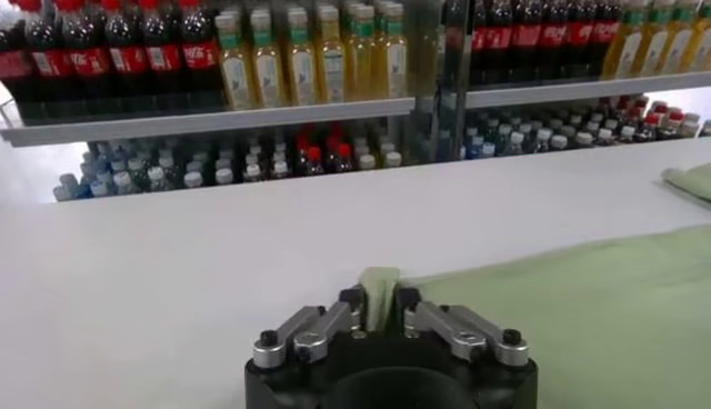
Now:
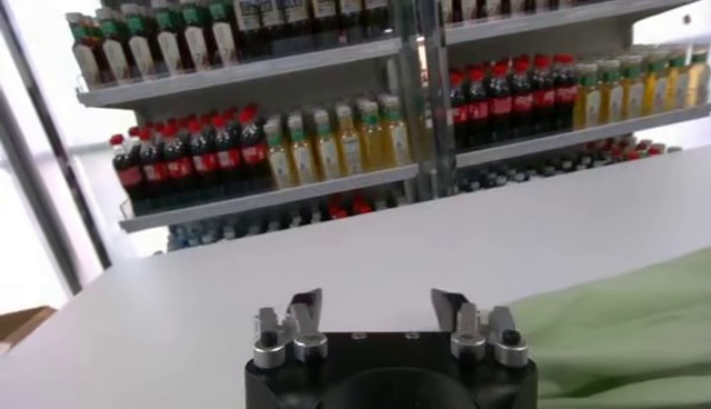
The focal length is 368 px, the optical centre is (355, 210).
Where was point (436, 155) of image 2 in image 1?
[439, 90]
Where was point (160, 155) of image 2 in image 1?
[58, 39]
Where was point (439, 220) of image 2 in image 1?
[489, 207]
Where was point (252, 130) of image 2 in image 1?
[199, 22]
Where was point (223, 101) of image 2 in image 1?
out of view
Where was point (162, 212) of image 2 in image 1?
[66, 124]
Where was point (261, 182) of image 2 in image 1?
[209, 97]
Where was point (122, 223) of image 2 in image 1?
[5, 133]
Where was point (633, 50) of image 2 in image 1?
out of view
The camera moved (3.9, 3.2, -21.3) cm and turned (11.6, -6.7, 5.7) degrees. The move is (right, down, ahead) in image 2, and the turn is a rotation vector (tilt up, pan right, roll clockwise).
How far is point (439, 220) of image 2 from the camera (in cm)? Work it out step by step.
Match in image 1: (489, 207)
Lens distortion: small
Without the rotation = (489, 207) rotated by (-11.6, 6.7, -5.7) degrees = (546, 268)
Parallax in x = 546 - 439 = 107 px
Pixels from centre = 546 - 355 = 191 px
Depth = (focal length * move right - pixels from centre * move ahead) / parallax = (368 * 3.9 - 191 * (-21.3)) / 107 = (1435.2 - (-4068.3)) / 107 = 5503.5 / 107 = 51.4 cm
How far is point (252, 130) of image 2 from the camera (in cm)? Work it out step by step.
Match in image 1: (199, 22)
Lens distortion: small
Without the rotation = (199, 22) rotated by (-11.6, 6.7, -5.7) degrees = (244, 126)
Parallax in x = 244 - 252 = -8 px, too small to triangulate
Depth ~ 104.5 cm
